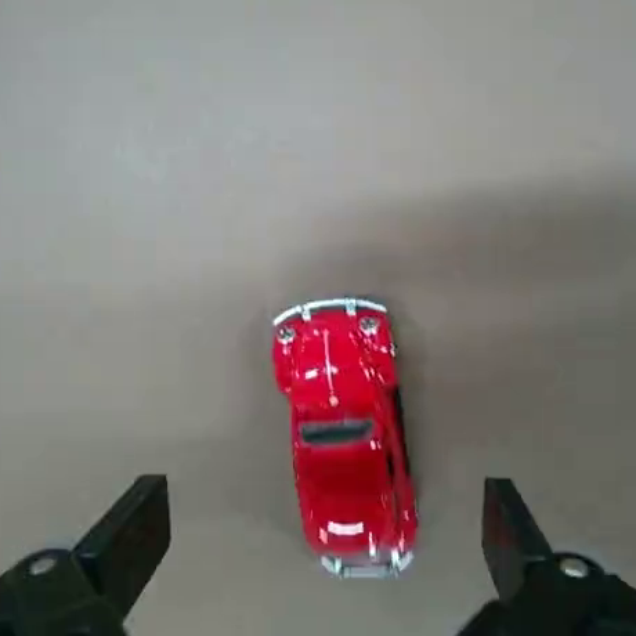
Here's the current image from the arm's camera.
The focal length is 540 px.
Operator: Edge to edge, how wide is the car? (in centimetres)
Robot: 4.2 centimeters.
